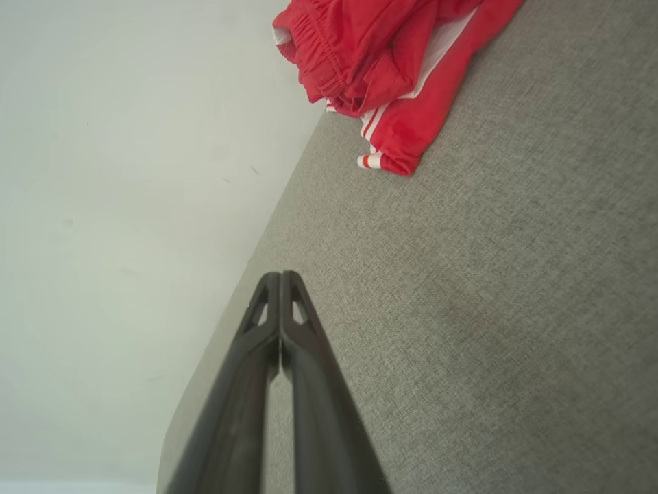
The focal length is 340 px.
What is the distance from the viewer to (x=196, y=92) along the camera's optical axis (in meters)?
0.41

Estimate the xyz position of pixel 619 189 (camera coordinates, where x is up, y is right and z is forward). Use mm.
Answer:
(19, 98, 122)

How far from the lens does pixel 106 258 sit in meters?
0.49

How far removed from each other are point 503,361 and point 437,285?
43mm

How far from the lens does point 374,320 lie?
0.19m

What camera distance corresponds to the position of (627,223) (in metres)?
0.12

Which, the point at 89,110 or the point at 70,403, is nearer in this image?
the point at 89,110

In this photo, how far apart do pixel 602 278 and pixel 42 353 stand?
76.8cm

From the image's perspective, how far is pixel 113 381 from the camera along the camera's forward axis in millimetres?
626

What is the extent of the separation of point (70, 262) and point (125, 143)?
219 millimetres

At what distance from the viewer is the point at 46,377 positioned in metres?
0.58

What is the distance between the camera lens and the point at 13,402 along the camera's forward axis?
58.5 cm

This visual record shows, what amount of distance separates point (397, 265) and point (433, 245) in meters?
0.03

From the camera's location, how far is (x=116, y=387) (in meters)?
0.64

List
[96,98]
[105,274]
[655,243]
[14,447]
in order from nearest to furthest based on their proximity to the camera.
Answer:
1. [655,243]
2. [96,98]
3. [105,274]
4. [14,447]

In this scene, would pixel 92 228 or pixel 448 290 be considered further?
pixel 92 228

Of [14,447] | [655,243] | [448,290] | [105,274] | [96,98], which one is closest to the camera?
[655,243]

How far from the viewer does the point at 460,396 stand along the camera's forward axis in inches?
5.58

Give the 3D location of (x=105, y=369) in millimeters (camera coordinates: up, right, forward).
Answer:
(-239, -432, 605)

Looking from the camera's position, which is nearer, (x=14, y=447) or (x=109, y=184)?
(x=109, y=184)

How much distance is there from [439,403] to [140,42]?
46.8 cm

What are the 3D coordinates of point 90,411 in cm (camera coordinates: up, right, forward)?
(-34.8, -50.2, 64.9)

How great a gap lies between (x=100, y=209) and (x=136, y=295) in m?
0.17
